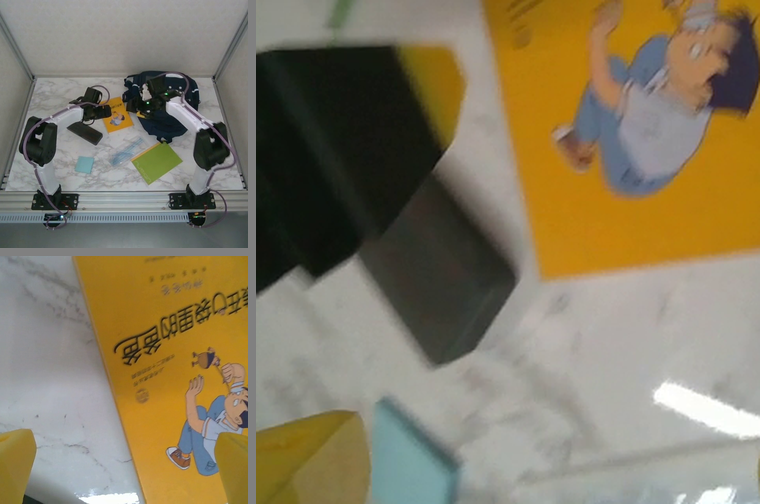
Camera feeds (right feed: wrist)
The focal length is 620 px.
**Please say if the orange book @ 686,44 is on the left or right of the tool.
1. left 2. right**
2

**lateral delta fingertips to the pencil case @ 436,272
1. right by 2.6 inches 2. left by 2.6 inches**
2

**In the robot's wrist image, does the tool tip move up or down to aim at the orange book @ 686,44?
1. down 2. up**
2

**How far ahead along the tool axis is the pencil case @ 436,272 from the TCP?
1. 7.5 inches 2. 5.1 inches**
1

